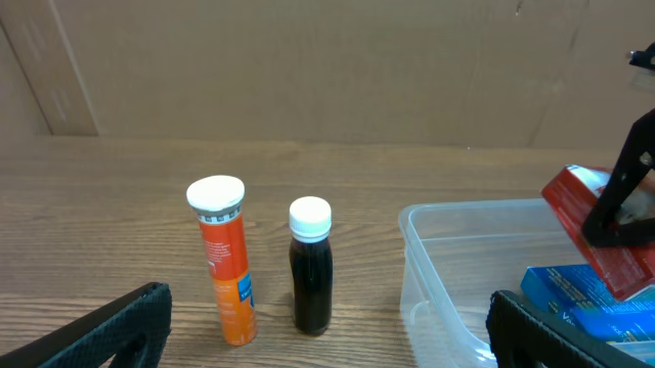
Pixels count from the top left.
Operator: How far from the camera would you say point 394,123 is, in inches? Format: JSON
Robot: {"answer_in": 24}
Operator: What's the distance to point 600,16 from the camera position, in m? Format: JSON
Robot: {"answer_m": 0.50}
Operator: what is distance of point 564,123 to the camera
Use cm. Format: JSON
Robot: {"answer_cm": 59}
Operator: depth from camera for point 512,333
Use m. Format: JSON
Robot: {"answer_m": 0.08}
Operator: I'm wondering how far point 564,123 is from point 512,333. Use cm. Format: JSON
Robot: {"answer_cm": 65}
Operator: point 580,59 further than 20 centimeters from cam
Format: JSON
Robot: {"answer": true}
